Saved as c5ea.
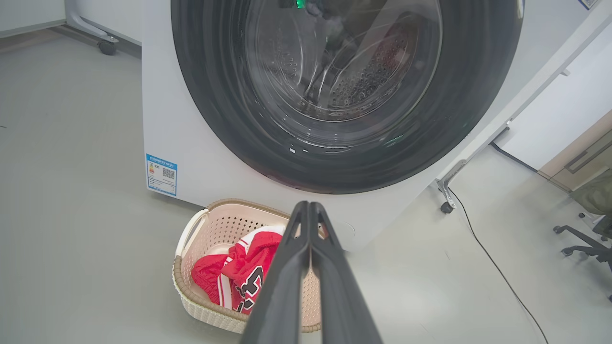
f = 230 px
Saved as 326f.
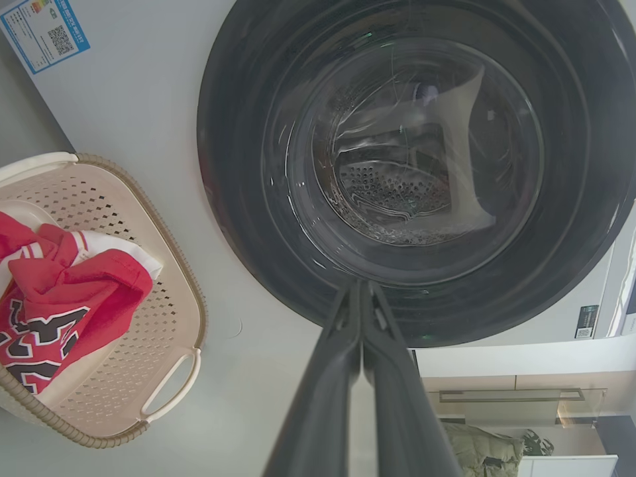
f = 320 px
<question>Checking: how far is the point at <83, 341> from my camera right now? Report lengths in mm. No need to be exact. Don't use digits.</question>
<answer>three hundred eighty-six millimetres</answer>
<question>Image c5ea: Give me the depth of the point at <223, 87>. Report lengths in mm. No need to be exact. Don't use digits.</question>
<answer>three hundred seventy-six millimetres</answer>
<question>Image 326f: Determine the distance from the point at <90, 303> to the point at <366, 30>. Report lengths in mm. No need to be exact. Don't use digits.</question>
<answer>four hundred four millimetres</answer>
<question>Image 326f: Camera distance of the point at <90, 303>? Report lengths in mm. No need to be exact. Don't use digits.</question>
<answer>three hundred sixty-four millimetres</answer>
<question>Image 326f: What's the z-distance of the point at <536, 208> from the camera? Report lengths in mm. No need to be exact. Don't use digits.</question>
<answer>three hundred sixty-two millimetres</answer>
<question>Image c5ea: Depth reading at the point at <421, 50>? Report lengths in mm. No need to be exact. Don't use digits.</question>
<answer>three hundred fifty-six millimetres</answer>
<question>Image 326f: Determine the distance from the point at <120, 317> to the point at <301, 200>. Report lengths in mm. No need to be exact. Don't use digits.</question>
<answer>two hundred fifty-nine millimetres</answer>
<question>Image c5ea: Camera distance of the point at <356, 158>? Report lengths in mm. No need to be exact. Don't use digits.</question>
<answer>four hundred thirty-four millimetres</answer>
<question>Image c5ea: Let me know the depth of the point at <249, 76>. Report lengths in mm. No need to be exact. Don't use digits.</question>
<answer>three hundred eighty-three millimetres</answer>
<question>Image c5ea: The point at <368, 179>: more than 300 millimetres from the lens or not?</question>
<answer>yes</answer>
